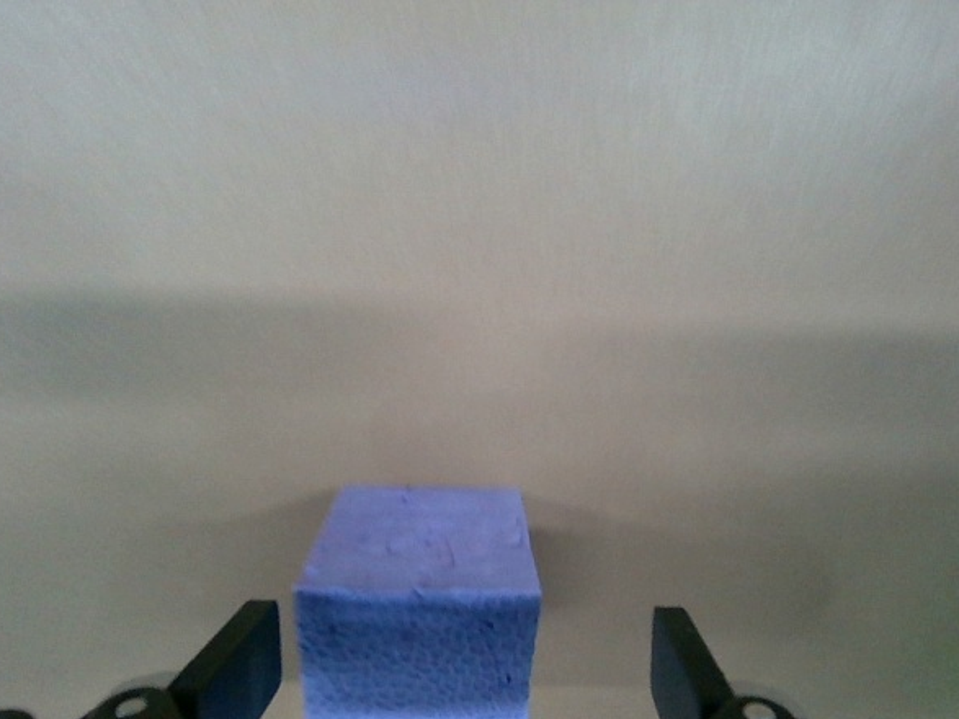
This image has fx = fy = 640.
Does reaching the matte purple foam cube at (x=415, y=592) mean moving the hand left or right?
Left
